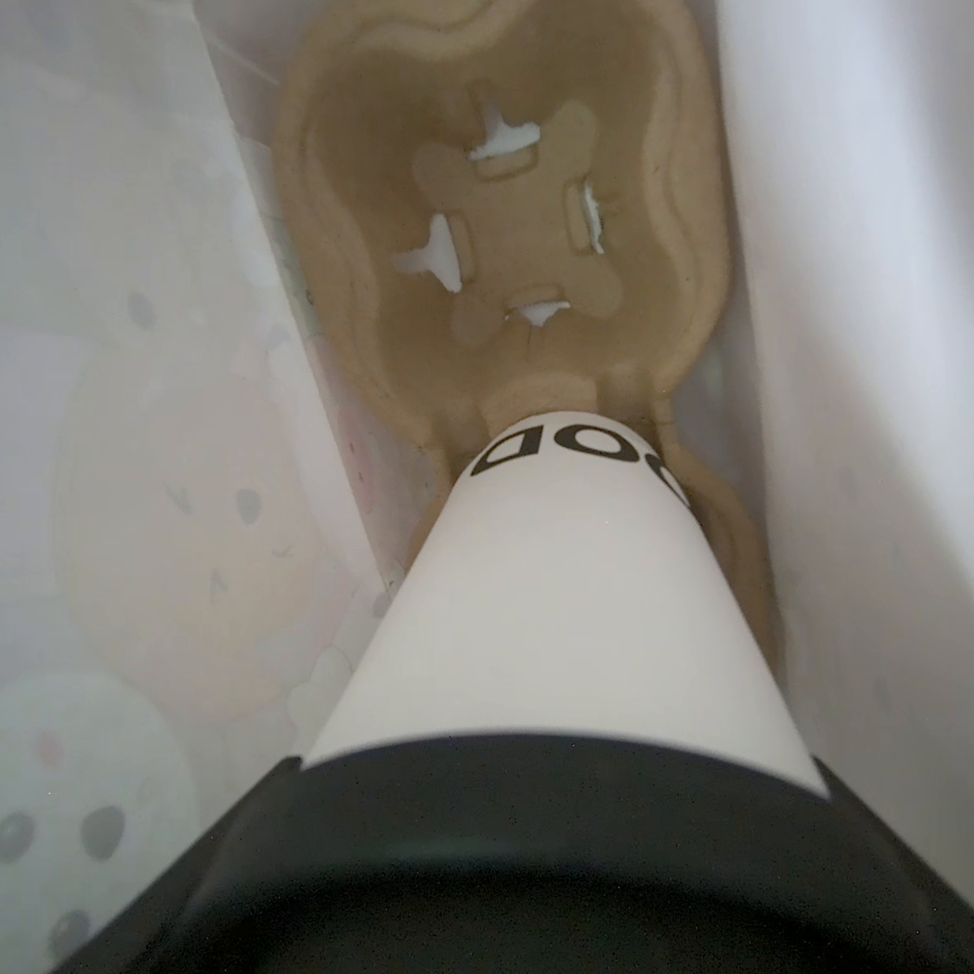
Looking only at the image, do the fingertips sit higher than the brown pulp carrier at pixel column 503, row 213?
No.

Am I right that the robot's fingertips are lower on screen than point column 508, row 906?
No.

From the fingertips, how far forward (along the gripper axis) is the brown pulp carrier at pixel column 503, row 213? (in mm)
Still 105 mm.

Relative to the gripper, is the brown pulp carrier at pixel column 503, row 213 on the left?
yes

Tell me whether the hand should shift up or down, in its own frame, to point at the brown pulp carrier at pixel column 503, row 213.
Move up.

